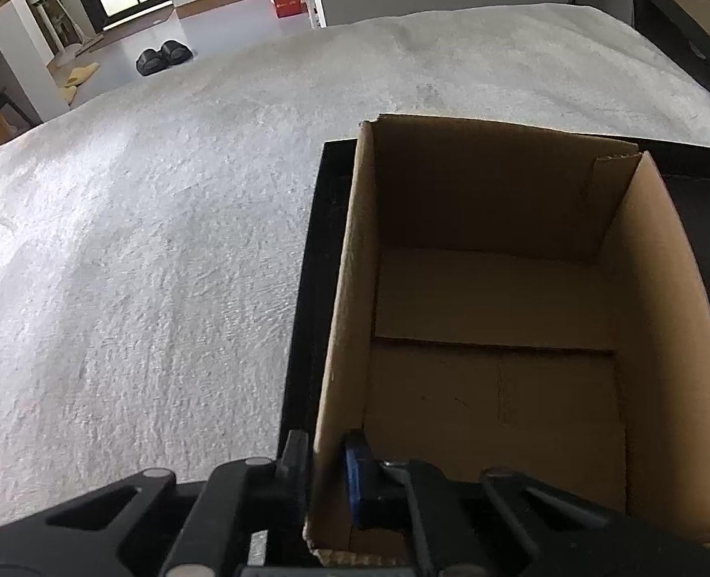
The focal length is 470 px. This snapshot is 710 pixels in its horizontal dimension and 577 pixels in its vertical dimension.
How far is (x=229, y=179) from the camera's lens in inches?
13.90

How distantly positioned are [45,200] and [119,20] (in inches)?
103.74

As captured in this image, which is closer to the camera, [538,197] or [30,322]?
[538,197]

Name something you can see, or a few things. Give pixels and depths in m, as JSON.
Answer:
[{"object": "white textured cover", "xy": [132, 262], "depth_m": 0.305}, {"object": "cardboard box", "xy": [520, 350], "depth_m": 0.209}]

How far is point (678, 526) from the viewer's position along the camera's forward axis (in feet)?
0.398

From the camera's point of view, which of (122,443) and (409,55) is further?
(409,55)

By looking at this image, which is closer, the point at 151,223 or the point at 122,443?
the point at 122,443

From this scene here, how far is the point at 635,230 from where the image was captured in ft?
0.608

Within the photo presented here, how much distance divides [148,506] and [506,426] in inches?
6.17

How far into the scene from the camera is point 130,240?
12.74 inches

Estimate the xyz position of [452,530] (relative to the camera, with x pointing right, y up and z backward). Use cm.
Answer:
(1.7, -3.9, -6.7)

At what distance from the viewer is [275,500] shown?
0.280 feet

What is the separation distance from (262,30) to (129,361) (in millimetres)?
1754

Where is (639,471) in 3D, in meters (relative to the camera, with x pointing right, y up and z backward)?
(0.123, -0.074, -0.160)

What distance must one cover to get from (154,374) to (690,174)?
39.3cm

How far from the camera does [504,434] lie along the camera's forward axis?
18.4 centimetres

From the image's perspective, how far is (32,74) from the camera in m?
1.173

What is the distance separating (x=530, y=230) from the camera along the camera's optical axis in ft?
0.744
